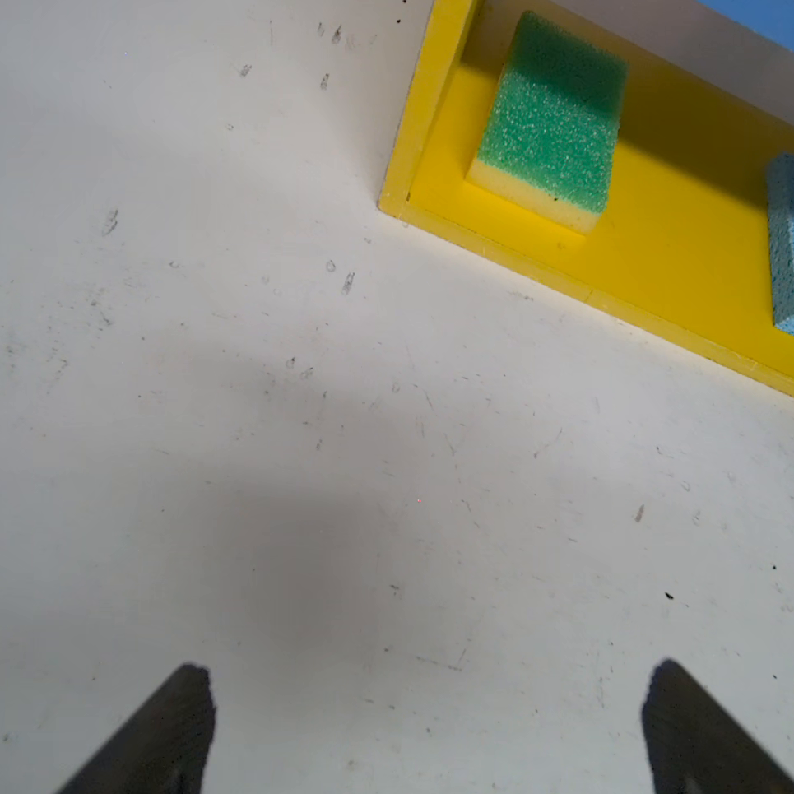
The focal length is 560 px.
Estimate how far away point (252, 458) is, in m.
0.20
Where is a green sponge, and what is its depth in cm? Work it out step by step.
Location: (552, 120)
Edge pixels: (494, 101), (616, 141)
Size in pixels = sqrt((616 - 494)^2 + (141 - 101)^2) = 128 px
Actual size: about 6.7 cm
Distance = focal length * actual size / size in pixels = 560 * 6.7 / 128 = 29.3 cm
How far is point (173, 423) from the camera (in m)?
0.20
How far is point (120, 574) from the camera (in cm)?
18.0
